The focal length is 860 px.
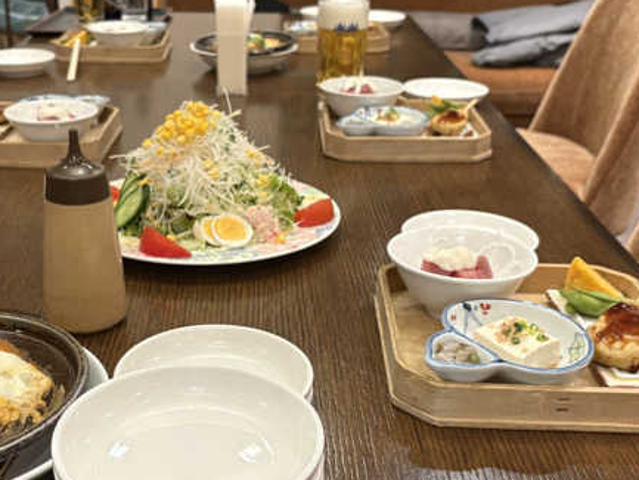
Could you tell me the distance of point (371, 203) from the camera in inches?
53.0

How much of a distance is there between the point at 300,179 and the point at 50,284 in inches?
24.0

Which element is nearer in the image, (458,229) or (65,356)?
(65,356)

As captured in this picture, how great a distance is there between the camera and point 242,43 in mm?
1921

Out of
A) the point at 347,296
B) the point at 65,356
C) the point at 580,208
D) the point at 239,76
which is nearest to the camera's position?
the point at 65,356

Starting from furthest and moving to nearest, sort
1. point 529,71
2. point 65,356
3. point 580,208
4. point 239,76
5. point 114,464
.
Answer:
1. point 529,71
2. point 239,76
3. point 580,208
4. point 65,356
5. point 114,464

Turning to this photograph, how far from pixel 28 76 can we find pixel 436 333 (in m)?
1.50

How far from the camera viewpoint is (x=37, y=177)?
140 cm

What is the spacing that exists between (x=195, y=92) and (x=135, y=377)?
1365 millimetres

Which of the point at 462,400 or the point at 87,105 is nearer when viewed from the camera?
the point at 462,400

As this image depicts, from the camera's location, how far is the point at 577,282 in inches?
38.6

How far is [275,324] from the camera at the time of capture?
3.16 feet

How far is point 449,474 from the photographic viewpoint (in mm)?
731

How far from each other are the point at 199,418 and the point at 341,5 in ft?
4.67

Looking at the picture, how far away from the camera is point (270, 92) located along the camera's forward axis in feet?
6.56

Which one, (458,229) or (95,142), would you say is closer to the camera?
(458,229)

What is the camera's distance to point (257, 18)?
2.96 meters

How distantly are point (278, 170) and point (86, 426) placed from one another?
2.79 feet

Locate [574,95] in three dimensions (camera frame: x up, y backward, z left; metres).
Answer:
(0.40, -2.51, -0.71)

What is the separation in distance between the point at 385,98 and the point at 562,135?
966mm

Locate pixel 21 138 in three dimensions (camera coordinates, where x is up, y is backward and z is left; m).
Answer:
(0.18, -1.50, 0.53)

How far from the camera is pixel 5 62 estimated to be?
2.03 metres

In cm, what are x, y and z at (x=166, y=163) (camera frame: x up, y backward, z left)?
(10, -117, 21)
